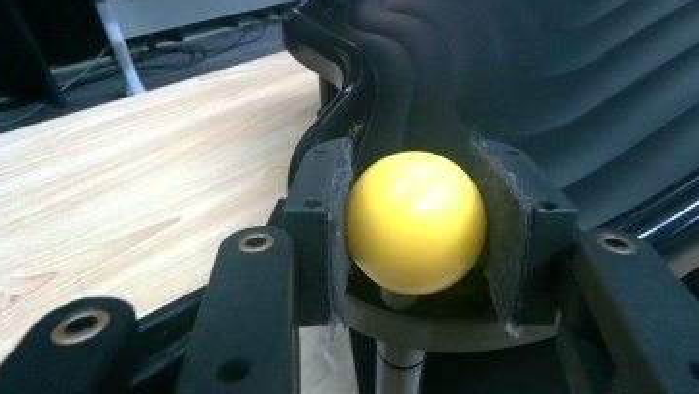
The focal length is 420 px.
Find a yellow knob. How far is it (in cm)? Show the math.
Position in the image: (414, 223)
Edges: (416, 151), (416, 298)
Span in pixels = 298 − 151 = 147 px
Actual span ≈ 3.2 cm
Distance = focal length × actual span / span in pixels = 420 × 3.2 / 147 = 9.1 cm
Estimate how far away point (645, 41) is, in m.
0.160
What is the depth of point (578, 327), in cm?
6.9
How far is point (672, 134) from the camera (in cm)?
13.5
